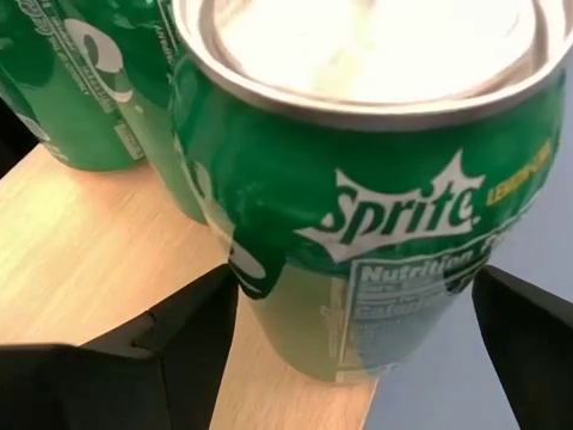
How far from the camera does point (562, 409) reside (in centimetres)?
6.6

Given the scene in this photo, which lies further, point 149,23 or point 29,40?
point 29,40

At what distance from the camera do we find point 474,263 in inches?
2.83

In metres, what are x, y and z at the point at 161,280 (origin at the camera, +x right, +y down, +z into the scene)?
(-0.050, 0.027, 0.162)

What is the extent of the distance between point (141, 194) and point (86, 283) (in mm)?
46

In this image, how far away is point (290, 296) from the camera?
78mm

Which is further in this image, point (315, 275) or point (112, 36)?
point (112, 36)

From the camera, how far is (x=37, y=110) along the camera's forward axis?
0.153m

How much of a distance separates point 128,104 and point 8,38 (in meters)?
0.045

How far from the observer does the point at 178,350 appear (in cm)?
7.1

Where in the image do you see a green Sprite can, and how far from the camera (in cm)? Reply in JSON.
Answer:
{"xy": [373, 179], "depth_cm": 5.7}

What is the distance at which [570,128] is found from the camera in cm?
37.4

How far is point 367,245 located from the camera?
0.062m

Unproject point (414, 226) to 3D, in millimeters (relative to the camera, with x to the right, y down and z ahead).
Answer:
(21, 2, 60)

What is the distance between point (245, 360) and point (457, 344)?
17.7 centimetres

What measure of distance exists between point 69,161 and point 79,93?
0.148 ft

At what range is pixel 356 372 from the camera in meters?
0.112

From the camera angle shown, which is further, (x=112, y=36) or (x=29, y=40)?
(x=29, y=40)
